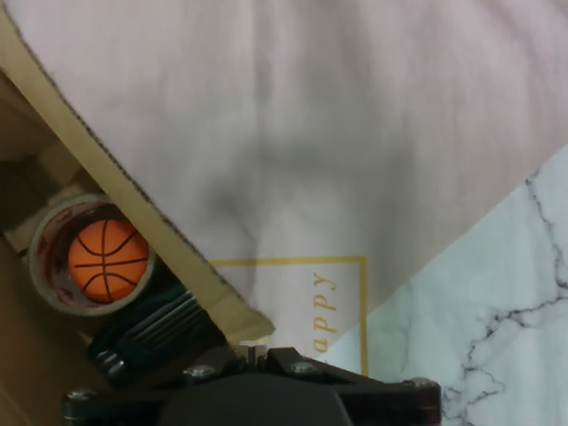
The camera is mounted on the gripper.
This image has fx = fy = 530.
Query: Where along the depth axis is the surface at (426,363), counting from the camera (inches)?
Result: 16.6 inches
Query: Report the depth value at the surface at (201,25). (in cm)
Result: 42.9 centimeters
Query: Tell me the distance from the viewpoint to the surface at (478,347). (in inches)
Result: 16.7 inches
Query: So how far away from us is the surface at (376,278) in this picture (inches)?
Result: 16.7 inches
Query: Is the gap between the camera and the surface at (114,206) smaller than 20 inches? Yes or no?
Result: Yes
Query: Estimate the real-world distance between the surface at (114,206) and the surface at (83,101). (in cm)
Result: 10.8 centimeters
